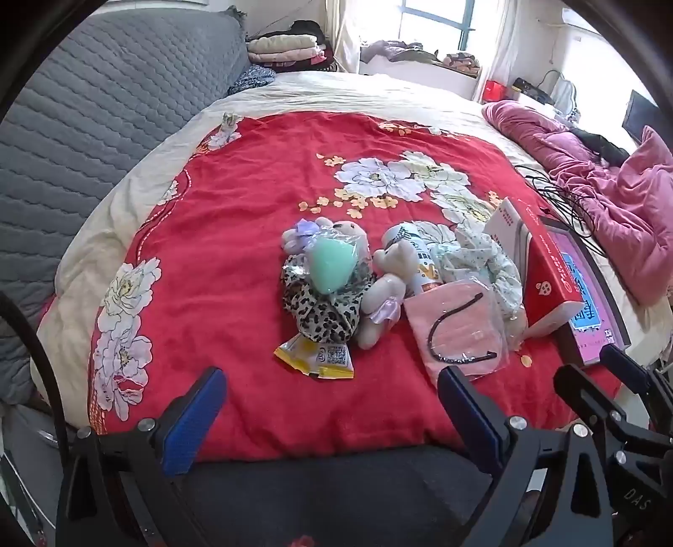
Estimate depth: point (139, 408). (in cm)

18.0

Has point (397, 454) got more than 50 cm of space between it and the camera?

No

Work out how far point (131, 422) is from point (128, 252). (in cm)

25.1

Is point (486, 217) less than 90 cm from the camera?

Yes

How distant is point (397, 454) from point (139, 408), in cm?

24.5

